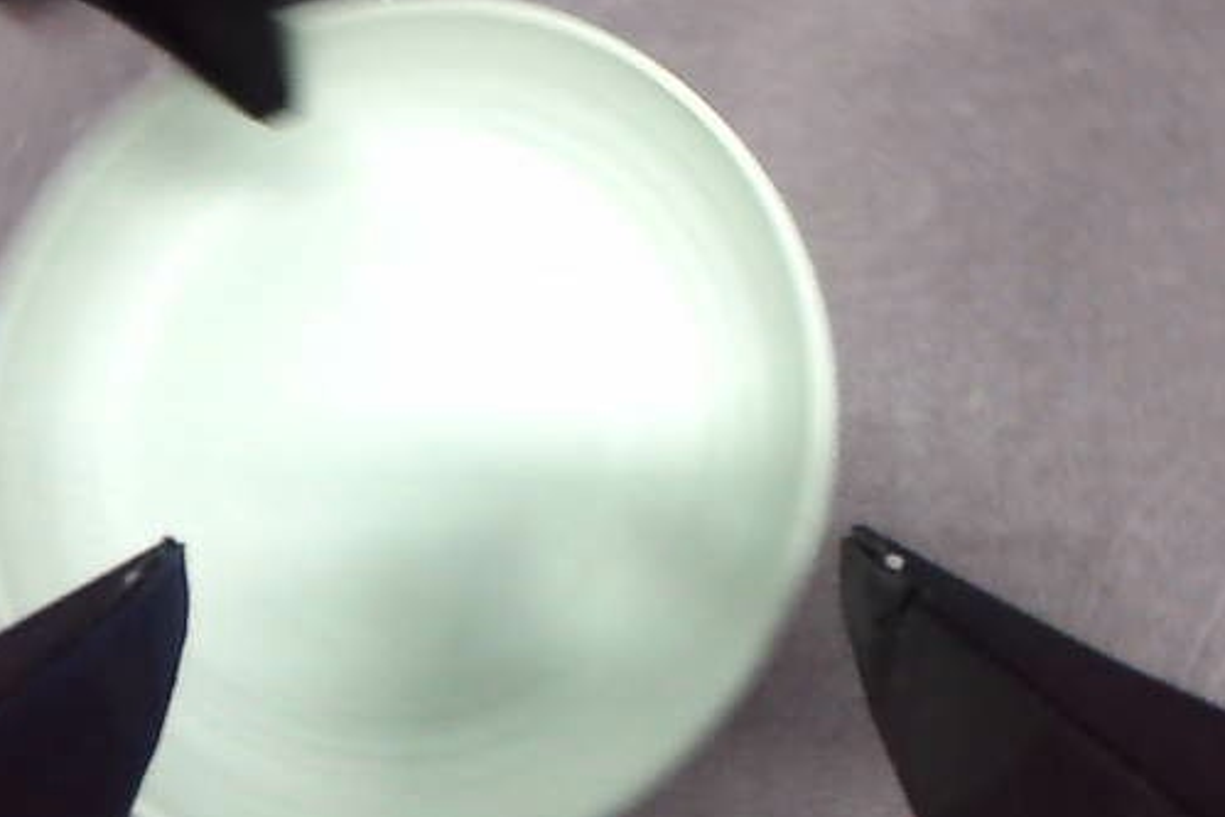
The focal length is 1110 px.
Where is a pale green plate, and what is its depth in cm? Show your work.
Pixel: (452, 349)
Opposite edges: (139, 98), (667, 768)
Size in pixels = √((667 − 139)² + (768 − 98)²) = 853 px
True size ≈ 19.0 cm
Depth = focal length × true size / size in pixels = 1110 × 19.0 / 853 = 24.7 cm
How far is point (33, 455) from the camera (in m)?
0.258
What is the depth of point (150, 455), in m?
0.267
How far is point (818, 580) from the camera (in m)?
0.328
